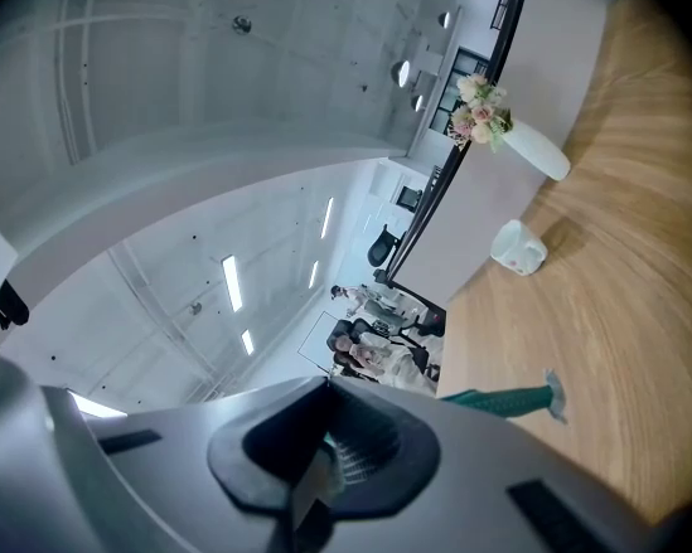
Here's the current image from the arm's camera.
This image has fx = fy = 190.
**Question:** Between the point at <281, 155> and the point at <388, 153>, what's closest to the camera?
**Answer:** the point at <281, 155>

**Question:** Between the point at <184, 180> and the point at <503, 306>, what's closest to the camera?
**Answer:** the point at <503, 306>

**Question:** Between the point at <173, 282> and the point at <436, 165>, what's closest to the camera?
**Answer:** the point at <173, 282>

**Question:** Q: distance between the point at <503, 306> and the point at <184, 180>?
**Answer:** 1.43 m

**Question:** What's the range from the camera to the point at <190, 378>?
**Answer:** 3.26 m

